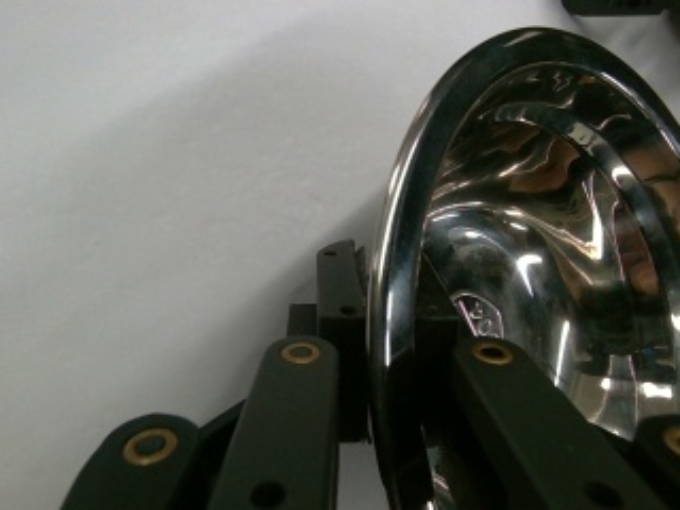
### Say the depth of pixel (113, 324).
It's about 107 millimeters away.

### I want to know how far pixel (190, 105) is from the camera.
123 millimeters or so.

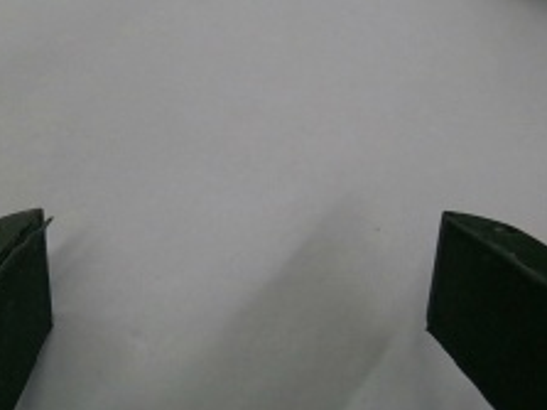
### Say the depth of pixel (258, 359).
It's about 107 millimeters away.

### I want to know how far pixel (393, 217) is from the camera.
129 millimeters or so.

